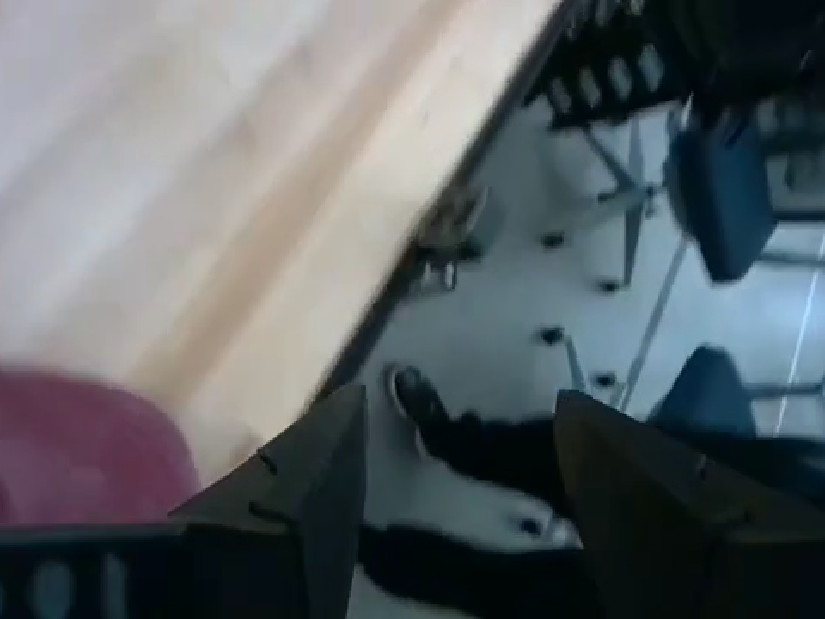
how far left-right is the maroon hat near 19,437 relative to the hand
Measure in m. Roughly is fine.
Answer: My estimate is 0.17 metres to the left.
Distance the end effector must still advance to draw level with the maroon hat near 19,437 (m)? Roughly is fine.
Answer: Close to 0.09 metres.
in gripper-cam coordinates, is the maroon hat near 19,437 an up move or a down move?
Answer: It has to go down to point at the maroon hat near 19,437.
